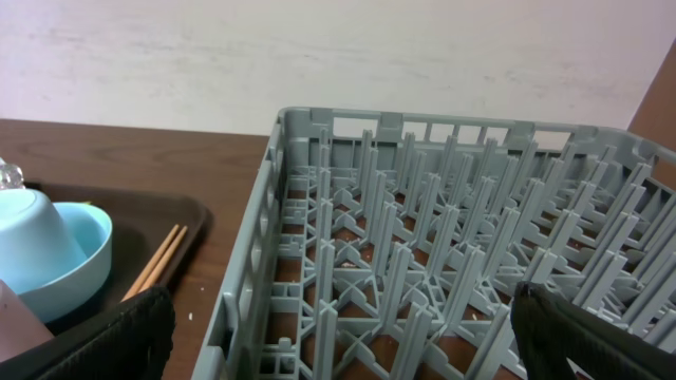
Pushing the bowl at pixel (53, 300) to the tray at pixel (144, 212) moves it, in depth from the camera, farther
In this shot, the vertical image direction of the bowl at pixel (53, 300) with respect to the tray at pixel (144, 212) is down.
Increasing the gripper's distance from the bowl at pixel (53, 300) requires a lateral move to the right.
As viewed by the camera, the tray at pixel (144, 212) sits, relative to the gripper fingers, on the left.
